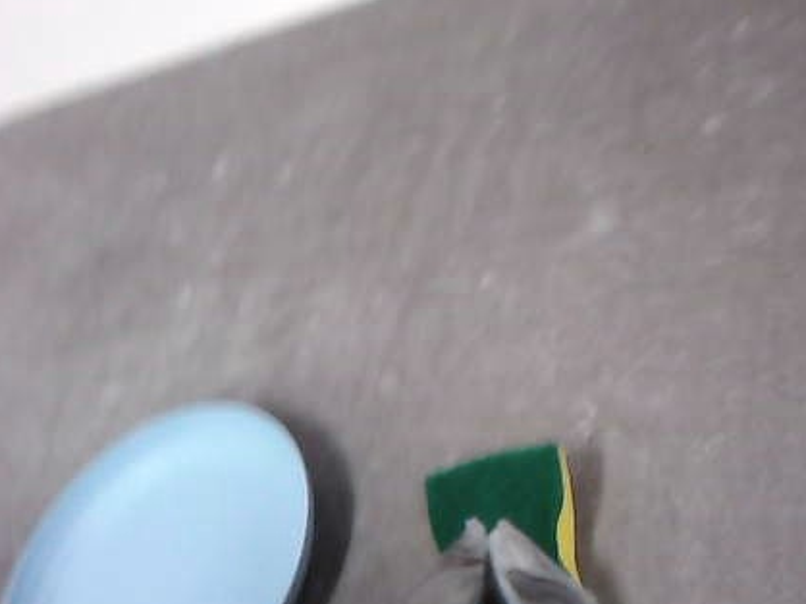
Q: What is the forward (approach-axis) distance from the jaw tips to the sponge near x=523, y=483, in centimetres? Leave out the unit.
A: 23.0
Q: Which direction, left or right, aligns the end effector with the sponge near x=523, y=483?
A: right
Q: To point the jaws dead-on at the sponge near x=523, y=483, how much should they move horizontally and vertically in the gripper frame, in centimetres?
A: right 1.6, then down 10.9
